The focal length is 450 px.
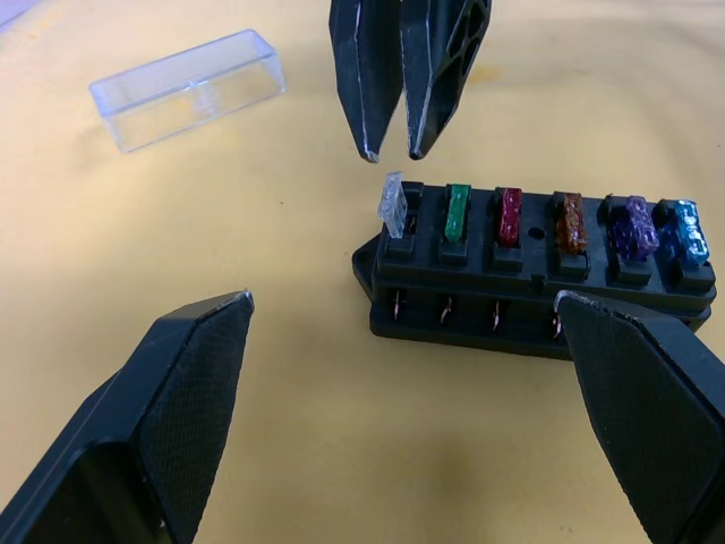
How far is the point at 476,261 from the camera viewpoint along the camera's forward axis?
0.129 meters

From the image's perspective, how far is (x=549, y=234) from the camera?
5.21 inches

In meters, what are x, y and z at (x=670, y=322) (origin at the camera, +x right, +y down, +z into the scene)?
(0.051, 0.009, 0.072)

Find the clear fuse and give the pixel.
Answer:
[393,204]

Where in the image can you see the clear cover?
[189,90]

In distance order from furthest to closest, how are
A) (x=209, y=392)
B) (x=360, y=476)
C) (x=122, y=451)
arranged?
(x=360, y=476)
(x=209, y=392)
(x=122, y=451)

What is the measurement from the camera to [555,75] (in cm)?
22.3

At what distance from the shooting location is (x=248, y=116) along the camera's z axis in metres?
0.225

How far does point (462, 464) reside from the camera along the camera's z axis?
0.115 meters

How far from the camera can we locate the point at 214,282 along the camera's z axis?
0.161m

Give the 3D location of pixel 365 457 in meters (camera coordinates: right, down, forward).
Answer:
(0.001, 0.050, 0.118)

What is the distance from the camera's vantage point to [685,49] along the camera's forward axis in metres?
0.226

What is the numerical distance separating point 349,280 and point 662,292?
0.311ft

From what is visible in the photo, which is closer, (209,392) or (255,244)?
(209,392)

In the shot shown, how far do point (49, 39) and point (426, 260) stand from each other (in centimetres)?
35.0

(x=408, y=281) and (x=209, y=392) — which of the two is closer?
(x=209, y=392)

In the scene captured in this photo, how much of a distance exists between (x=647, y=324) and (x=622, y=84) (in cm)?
19.0

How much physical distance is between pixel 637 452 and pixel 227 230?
15.2 cm

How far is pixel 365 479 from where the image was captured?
11.4 centimetres
